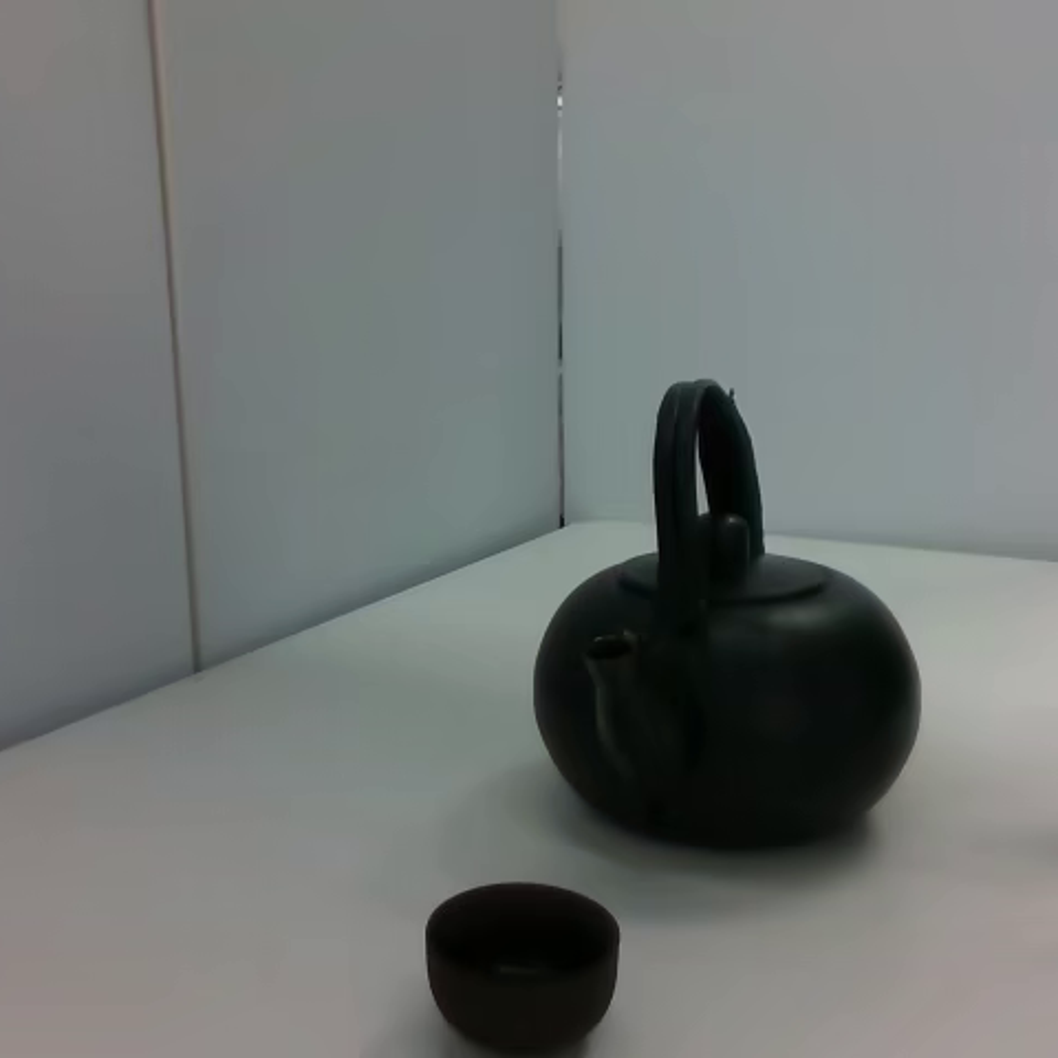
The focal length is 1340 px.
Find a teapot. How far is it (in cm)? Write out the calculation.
Location: (726, 682)
Edge pixels: (602, 571), (915, 729)
Apparent size = √((915 − 602)² + (729 − 571)²) = 351 px
Real size ≈ 11.9 cm
Distance from the camera = focal length × real size ÷ apparent size = 1340 × 11.9 ÷ 351 = 45.4 cm
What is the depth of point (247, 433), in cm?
69.7
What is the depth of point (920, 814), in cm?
48.2
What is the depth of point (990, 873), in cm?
43.7
